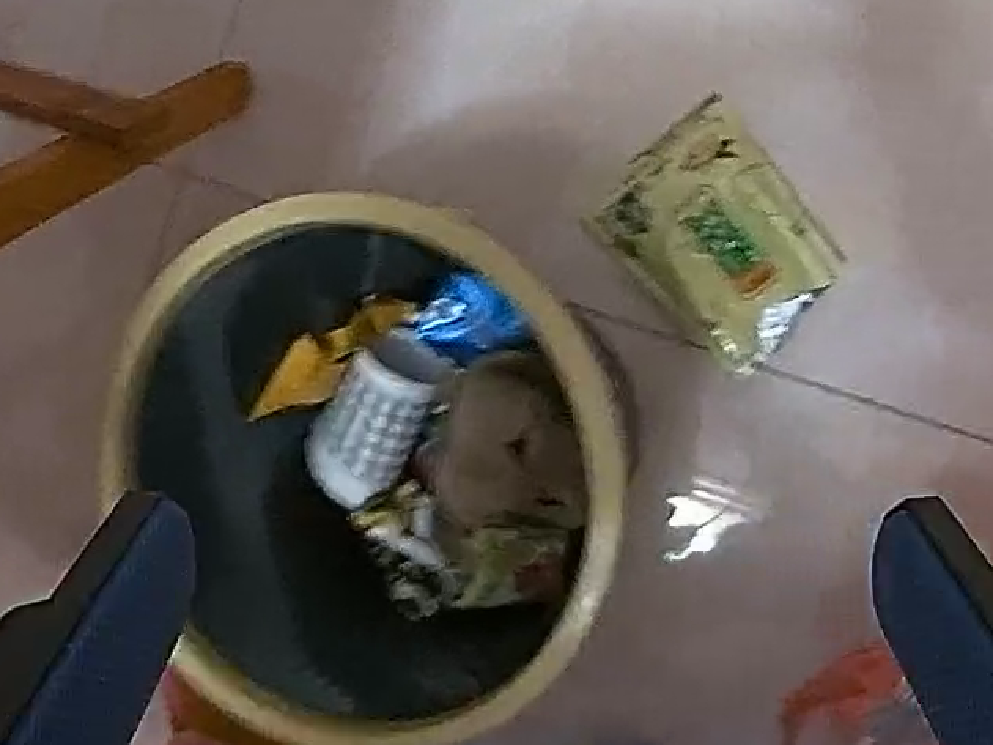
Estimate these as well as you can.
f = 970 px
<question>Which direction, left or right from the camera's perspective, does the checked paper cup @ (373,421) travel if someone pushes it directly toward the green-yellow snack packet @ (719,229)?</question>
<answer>right</answer>
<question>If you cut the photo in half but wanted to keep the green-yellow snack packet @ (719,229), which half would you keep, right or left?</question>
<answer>right</answer>
